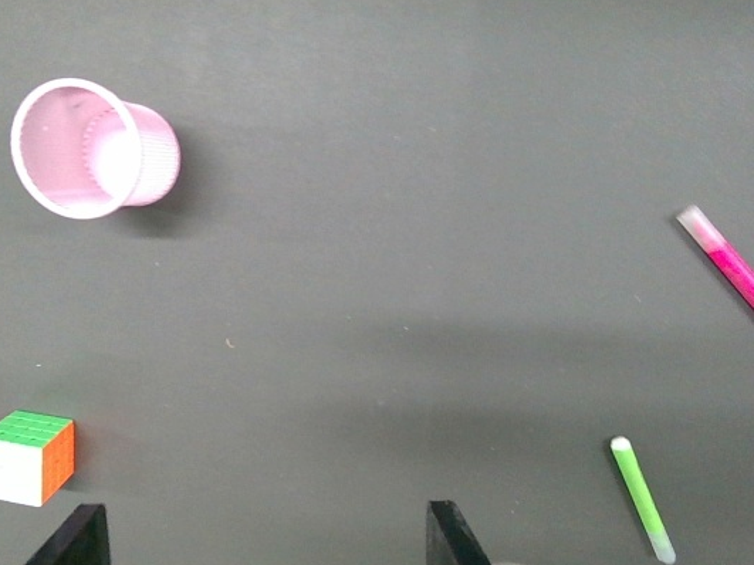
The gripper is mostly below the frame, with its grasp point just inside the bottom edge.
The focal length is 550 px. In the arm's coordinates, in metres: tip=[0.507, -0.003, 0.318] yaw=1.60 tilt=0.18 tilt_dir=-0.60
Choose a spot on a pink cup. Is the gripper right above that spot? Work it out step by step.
Pink cup: pixel (88, 149)
Where the gripper would land: (332, 316)
Offset right in the image ≈ -0.189 m
Offset up in the image ≈ 0.141 m
Image right, in the arm's axes = (cos(yaw), sin(yaw)) = (cos(1.60), sin(1.60)) = (-0.029, 1.000)
Image up, in the arm's axes = (-sin(yaw), cos(yaw)) = (-1.000, -0.029)
Move = offset right · image right + offset up · image up = -0.189 · (-0.029, 1.000) + 0.141 · (-1.000, -0.029) = (-0.136, -0.193) m
Goal = tip + move = (0.507, -0.003) + (-0.136, -0.193) = (0.371, -0.196) m
Distance to move = √((-0.136)² + (-0.193)²) = 0.236 m
Lined up (within 0.02 m)? 0.236 ≥ 0.02, so no
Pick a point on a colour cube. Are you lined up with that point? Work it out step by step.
Colour cube: pixel (27, 456)
Where the gripper would land: (332, 316)
Offset right in the image ≈ -0.261 m
Offset up in the image ≈ -0.113 m
Image right, in the arm's axes = (cos(yaw), sin(yaw)) = (cos(1.60), sin(1.60)) = (-0.029, 1.000)
Image up, in the arm's axes = (-sin(yaw), cos(yaw)) = (-1.000, -0.029)
Move = offset right · image right + offset up · image up = -0.261 · (-0.029, 1.000) + (-0.113) · (-1.000, -0.029) = (0.121, -0.258) m
Goal = tip + move = (0.507, -0.003) + (0.121, -0.258) = (0.628, -0.261) m
Distance to move = √(0.121² + (-0.258)²) = 0.285 m
Lined up (within 0.02 m)? 0.285 ≥ 0.02, so no
